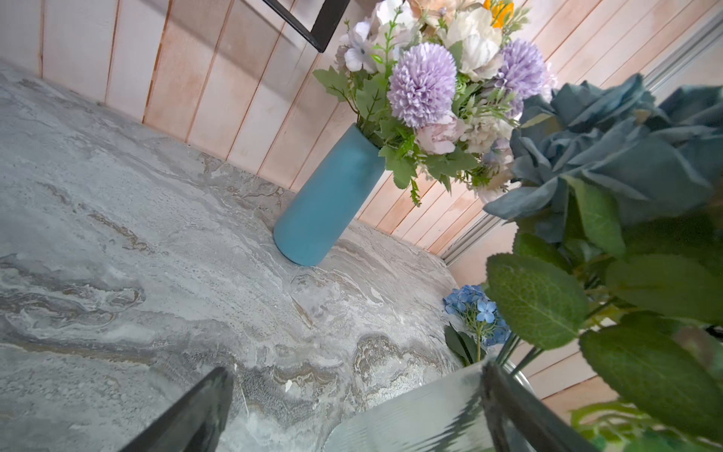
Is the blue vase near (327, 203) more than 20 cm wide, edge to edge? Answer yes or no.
no
